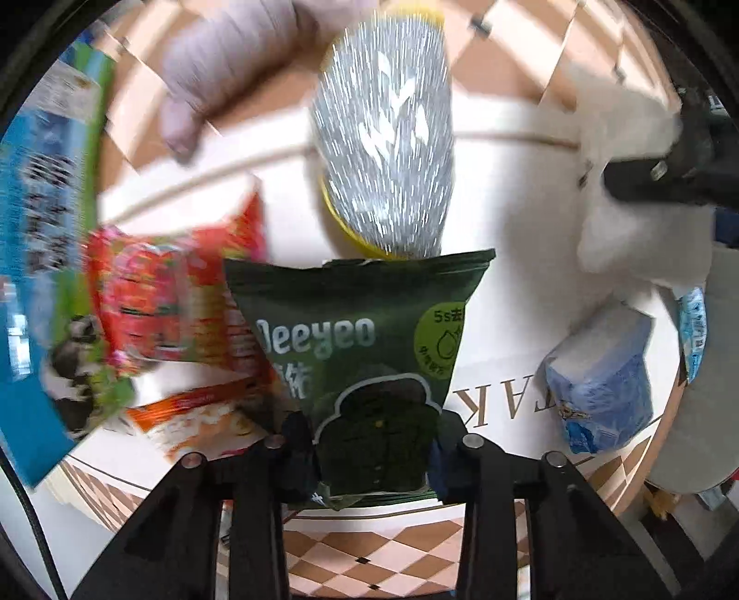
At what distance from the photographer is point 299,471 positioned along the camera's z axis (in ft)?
0.211
